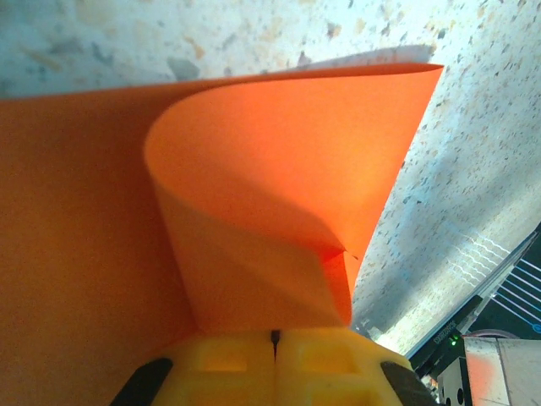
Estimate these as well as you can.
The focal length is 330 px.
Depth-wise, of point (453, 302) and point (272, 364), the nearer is point (272, 364).
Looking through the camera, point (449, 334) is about 40 centimetres away.
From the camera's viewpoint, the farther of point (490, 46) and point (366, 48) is point (490, 46).
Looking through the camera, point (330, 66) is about 6 centimetres away.
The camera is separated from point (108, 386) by 6 centimetres.
